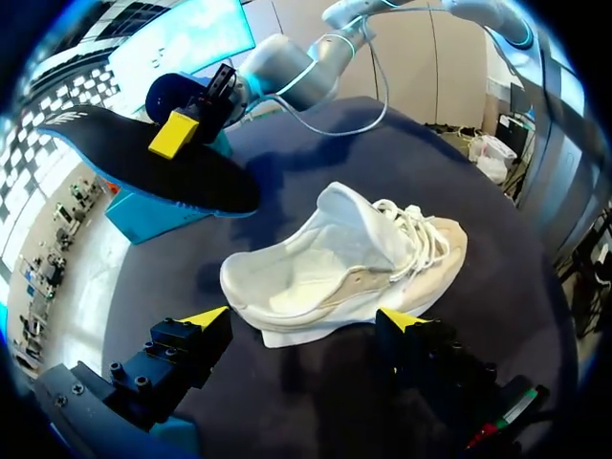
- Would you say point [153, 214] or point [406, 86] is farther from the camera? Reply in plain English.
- I think point [406, 86].
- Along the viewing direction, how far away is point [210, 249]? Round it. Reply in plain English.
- 35 cm or so.
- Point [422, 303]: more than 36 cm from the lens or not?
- No
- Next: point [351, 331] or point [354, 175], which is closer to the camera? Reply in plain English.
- Point [351, 331] is in front.
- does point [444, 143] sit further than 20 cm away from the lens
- Yes
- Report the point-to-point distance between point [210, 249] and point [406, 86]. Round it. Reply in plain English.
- About 244 cm, straight-line.
